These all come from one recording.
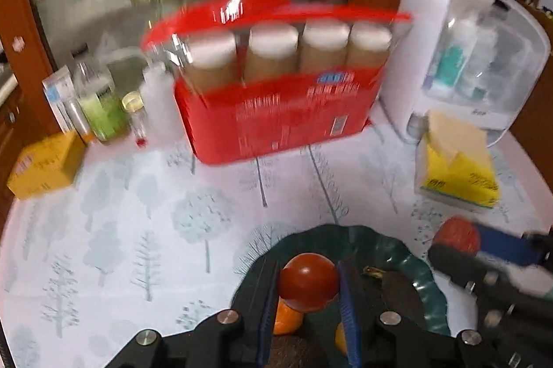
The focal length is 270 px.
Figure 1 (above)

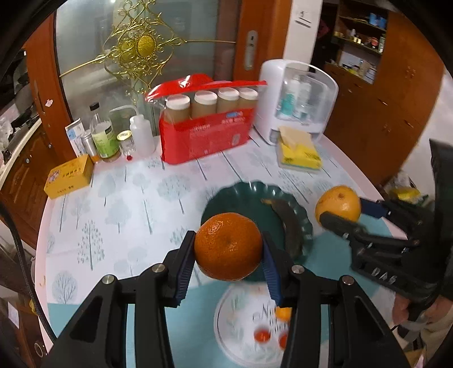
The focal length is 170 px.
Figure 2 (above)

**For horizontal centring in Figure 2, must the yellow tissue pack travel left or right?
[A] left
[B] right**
[A] left

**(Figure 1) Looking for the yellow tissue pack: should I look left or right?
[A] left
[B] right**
[B] right

